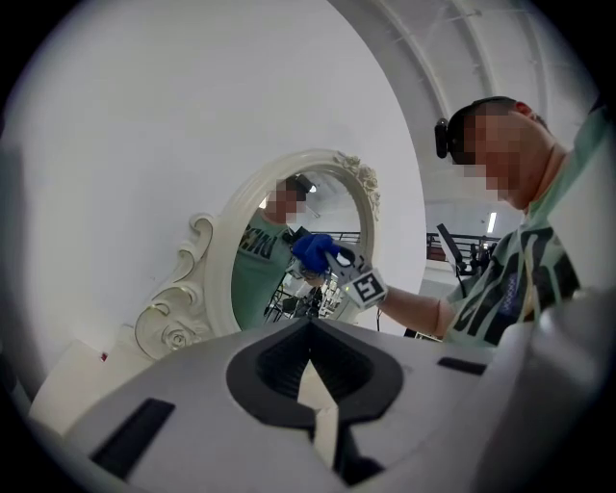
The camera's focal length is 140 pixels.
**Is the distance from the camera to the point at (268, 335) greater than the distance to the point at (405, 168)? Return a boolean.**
False

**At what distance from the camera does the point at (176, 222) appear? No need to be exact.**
~20 cm

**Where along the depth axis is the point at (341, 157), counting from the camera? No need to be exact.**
~38 cm

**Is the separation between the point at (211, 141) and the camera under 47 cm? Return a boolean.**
True

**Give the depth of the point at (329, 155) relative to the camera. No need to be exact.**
~36 cm

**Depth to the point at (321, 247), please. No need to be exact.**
~38 cm

